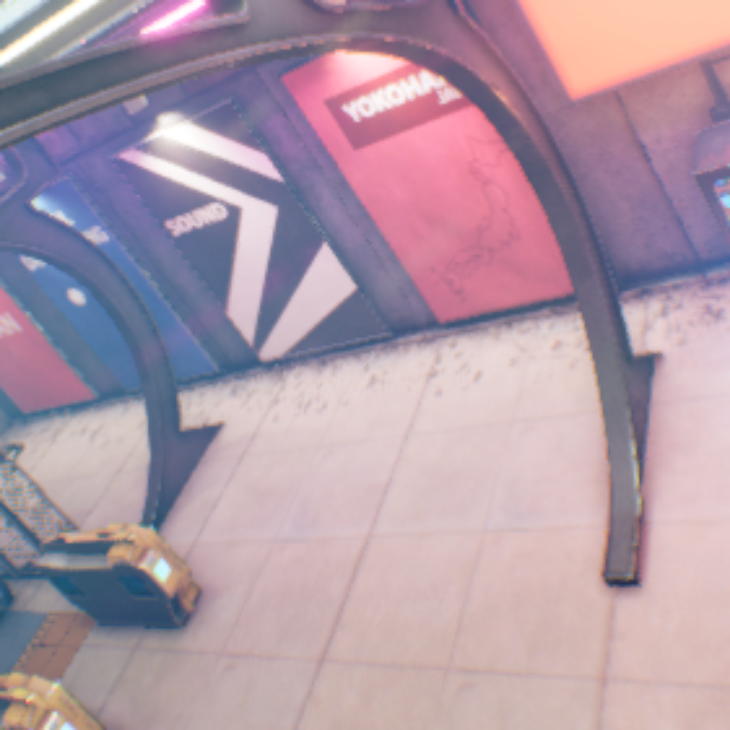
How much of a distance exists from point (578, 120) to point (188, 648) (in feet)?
25.2

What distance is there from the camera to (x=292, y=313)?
13.3 meters

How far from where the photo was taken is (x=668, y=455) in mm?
8855

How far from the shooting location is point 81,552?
11.1 m

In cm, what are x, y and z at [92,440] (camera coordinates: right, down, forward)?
(-526, 131, 1633)

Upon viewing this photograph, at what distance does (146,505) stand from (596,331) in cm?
731

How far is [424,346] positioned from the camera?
496 inches

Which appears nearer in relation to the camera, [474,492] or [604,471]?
[604,471]

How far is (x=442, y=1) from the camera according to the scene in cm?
731

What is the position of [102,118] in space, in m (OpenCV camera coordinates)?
(-3.95, -3.71, 11.79)

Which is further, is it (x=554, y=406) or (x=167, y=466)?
(x=167, y=466)

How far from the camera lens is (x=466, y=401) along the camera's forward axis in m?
11.2

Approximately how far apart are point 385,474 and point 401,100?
4673mm

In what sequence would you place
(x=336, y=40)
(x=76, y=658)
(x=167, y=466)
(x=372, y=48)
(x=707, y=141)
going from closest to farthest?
1. (x=336, y=40)
2. (x=372, y=48)
3. (x=707, y=141)
4. (x=76, y=658)
5. (x=167, y=466)

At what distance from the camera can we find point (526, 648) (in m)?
8.24

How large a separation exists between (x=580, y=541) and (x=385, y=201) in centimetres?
482

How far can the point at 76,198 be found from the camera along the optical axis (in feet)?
43.0

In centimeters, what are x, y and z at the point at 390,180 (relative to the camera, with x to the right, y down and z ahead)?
(34, -247, 1075)

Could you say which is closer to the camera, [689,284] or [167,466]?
[689,284]

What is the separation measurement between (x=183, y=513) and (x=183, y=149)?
17.5 feet

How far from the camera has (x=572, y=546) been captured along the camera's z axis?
28.6 feet

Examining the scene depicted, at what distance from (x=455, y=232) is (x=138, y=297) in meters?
5.17

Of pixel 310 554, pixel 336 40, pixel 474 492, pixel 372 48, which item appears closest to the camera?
pixel 336 40
